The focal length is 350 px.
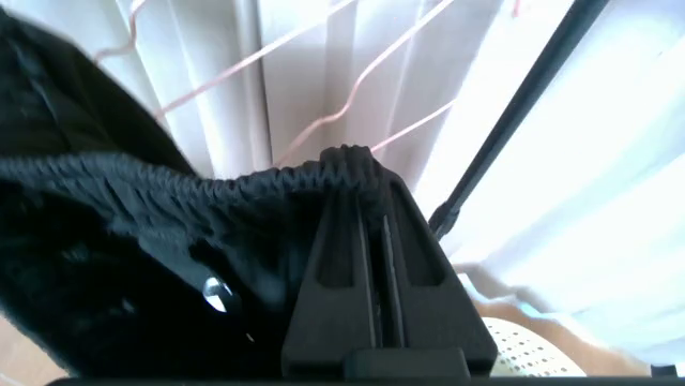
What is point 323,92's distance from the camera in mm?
756

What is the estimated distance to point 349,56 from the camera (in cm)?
66.2

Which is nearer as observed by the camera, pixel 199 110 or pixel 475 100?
pixel 475 100

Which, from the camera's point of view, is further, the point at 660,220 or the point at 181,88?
the point at 181,88

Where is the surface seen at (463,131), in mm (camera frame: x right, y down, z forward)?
(249, -123, 686)

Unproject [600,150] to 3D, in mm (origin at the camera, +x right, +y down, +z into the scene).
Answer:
(444, -72, 577)

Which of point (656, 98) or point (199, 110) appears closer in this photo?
point (656, 98)

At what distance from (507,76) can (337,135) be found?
0.40 metres

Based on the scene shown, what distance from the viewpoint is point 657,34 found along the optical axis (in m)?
0.42

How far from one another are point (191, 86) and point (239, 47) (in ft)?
0.68

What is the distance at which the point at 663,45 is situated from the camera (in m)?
0.43

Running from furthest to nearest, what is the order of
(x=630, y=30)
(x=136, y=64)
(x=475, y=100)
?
(x=136, y=64) > (x=475, y=100) > (x=630, y=30)

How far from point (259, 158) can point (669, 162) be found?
895 mm

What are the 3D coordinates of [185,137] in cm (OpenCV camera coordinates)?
(-46.5, -16.8, 104.9)

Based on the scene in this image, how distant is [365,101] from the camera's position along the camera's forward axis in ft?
2.41

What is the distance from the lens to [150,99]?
0.93 m

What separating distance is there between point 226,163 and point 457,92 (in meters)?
0.73

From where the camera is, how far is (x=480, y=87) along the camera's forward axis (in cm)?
59.8

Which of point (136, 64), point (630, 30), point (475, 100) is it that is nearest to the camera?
point (630, 30)

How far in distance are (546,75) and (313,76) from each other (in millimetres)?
527

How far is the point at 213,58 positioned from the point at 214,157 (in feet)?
1.27

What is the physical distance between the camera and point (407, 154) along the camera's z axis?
0.81m

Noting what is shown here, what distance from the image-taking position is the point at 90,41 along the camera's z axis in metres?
0.81
